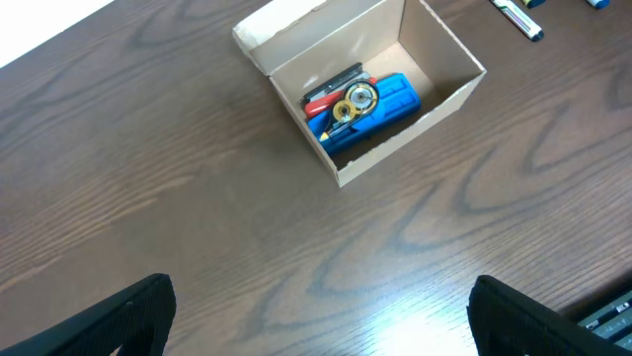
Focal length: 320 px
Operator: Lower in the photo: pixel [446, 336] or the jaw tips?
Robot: pixel [446, 336]
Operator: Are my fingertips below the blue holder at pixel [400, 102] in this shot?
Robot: yes
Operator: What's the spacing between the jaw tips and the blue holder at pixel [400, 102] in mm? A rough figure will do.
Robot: 367 millimeters
